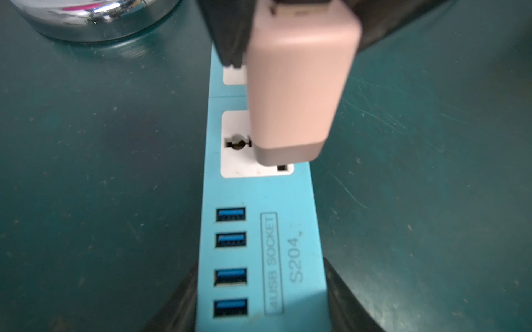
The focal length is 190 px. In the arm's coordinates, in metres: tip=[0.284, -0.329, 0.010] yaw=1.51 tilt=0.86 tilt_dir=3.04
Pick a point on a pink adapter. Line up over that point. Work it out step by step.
Pink adapter: pixel (299, 85)
Going straight down, the gripper lands at: (264, 267)
Offset right in the image ≈ 0.006 m
Offset up in the image ≈ 0.046 m
Image right, in the arm's axes = (cos(yaw), sin(yaw)) = (cos(1.51), sin(1.51)) = (0.061, 0.998)
Image up, in the arm's axes = (-sin(yaw), cos(yaw)) = (-0.998, 0.061)
Move = offset right × image right + offset up × image up = 0.006 × (0.061, 0.998) + 0.046 × (-0.998, 0.061) = (-0.046, 0.009) m
New position = tip + move = (0.284, -0.329) + (-0.046, 0.009) = (0.238, -0.320) m
Length of the move = √((-0.046)² + 0.009²) = 0.047 m
Lined up to begin with (within 0.02 m)? 0.047 ≥ 0.02, so no
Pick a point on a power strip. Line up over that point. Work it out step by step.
Power strip: pixel (258, 195)
Going straight down, the gripper lands at: (264, 267)
Offset right in the image ≈ -0.004 m
Offset up in the image ≈ 0.029 m
Image right, in the arm's axes = (cos(yaw), sin(yaw)) = (cos(1.51), sin(1.51)) = (0.061, 0.998)
Image up, in the arm's axes = (-sin(yaw), cos(yaw)) = (-0.998, 0.061)
Move = offset right × image right + offset up × image up = -0.004 × (0.061, 0.998) + 0.029 × (-0.998, 0.061) = (-0.029, -0.002) m
New position = tip + move = (0.284, -0.329) + (-0.029, -0.002) = (0.255, -0.331) m
Length of the move = √((-0.029)² + (-0.002)²) = 0.029 m
Lined up to begin with (within 0.02 m)? 0.029 ≥ 0.02, so no
